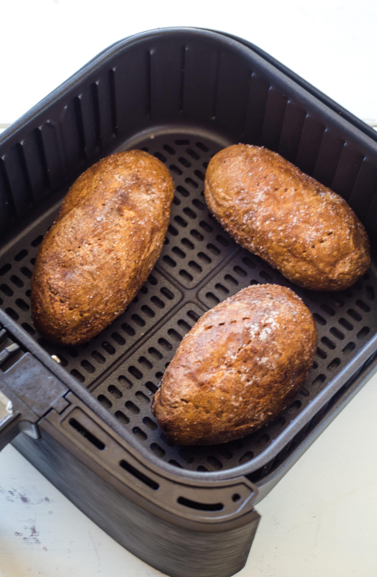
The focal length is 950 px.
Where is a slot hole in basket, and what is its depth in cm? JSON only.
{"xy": [200, 505], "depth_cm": 48.2}
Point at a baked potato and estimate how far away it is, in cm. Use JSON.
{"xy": [100, 247], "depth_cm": 57.8}
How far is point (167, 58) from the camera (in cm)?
63.6
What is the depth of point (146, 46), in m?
0.621
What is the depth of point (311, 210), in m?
0.601
